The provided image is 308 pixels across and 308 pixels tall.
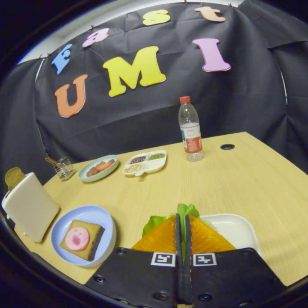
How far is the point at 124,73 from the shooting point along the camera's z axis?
65.4 cm

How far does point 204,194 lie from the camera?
27.3 centimetres

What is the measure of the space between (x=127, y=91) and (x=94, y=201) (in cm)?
64.2

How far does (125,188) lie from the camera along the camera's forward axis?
1.283ft

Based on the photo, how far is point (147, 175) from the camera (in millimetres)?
434

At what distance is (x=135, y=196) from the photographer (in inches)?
13.51

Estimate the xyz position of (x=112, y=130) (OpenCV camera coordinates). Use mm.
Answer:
(-252, -153, 789)

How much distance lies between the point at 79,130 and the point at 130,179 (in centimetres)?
64.2

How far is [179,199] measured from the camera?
284mm

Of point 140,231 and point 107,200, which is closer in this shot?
point 140,231

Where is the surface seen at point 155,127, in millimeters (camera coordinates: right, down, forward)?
(4, -167, 746)

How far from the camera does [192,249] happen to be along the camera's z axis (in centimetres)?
6.9

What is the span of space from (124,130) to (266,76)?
2.994ft

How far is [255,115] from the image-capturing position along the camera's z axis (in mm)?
592

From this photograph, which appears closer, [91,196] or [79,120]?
[91,196]

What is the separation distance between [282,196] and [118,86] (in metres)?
0.889

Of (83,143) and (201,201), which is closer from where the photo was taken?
(201,201)
